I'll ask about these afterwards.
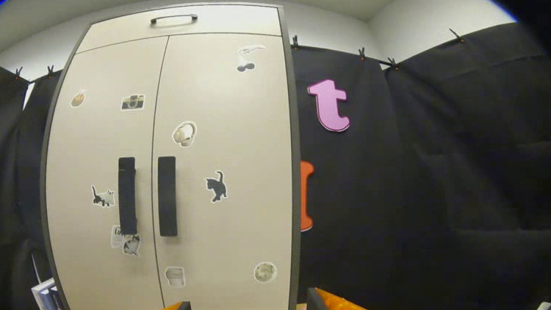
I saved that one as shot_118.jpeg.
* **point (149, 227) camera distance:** 370 millimeters
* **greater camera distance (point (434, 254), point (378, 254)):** point (378, 254)
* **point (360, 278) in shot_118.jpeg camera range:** 1027 millimeters
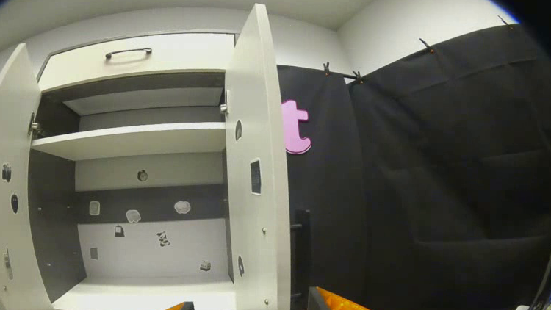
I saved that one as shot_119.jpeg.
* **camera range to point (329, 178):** 1062 millimeters
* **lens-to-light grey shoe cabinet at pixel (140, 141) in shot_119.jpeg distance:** 502 millimeters
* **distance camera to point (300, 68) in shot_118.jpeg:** 1170 millimeters
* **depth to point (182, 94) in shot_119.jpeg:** 609 millimeters
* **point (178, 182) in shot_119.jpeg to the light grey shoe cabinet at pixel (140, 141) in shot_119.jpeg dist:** 250 millimeters
